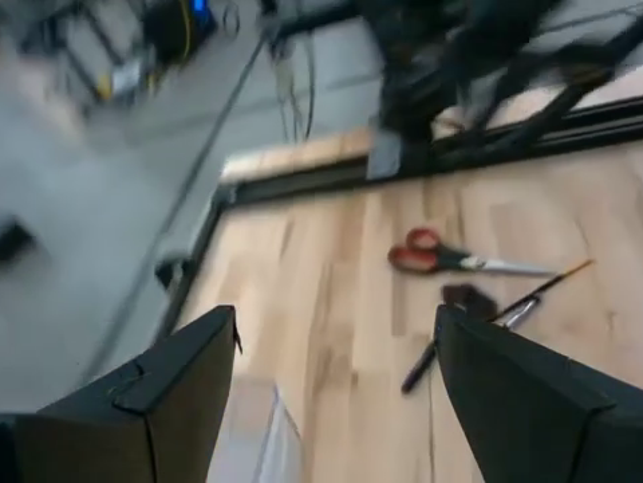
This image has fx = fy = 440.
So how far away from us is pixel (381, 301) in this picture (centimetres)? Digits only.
55.2
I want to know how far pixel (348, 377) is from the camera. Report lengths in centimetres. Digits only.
49.1
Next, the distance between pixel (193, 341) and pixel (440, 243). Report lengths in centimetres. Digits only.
52.8
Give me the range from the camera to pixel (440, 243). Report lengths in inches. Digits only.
22.7
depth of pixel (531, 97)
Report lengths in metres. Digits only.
0.736
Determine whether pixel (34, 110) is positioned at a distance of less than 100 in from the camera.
no
